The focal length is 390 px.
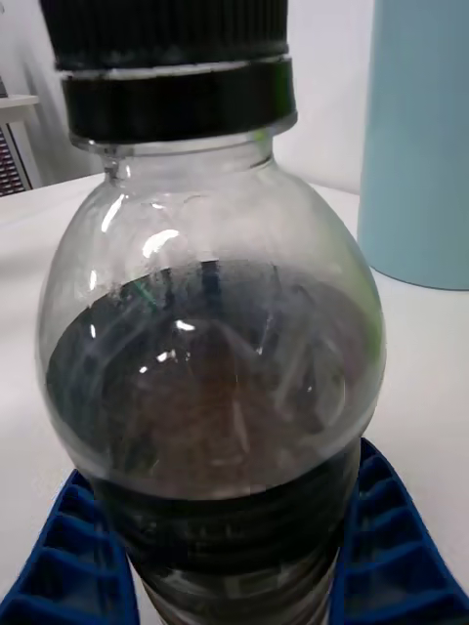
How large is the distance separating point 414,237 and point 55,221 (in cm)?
47.0

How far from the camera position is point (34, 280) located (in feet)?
1.28

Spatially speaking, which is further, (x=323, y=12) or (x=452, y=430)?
(x=323, y=12)

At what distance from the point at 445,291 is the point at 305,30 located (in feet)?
1.30

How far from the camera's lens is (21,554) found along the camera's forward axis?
0.17m

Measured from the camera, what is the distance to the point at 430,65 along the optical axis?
0.796 feet

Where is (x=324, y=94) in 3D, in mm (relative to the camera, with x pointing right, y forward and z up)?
(125, 506, 294)

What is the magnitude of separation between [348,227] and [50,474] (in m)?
0.37

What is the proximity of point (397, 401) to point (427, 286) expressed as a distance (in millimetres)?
139

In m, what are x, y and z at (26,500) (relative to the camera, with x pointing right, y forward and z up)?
(-0.101, 0.188, -0.092)

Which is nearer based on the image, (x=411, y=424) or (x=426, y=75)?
(x=411, y=424)

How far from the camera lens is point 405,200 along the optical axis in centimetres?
29.6

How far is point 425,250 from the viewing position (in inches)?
11.94

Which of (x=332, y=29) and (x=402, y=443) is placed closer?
(x=402, y=443)

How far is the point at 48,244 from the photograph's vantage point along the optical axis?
0.47m

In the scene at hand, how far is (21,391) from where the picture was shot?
25.6 cm

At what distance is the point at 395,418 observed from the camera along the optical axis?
0.692ft

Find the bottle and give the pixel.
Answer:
(215, 371)
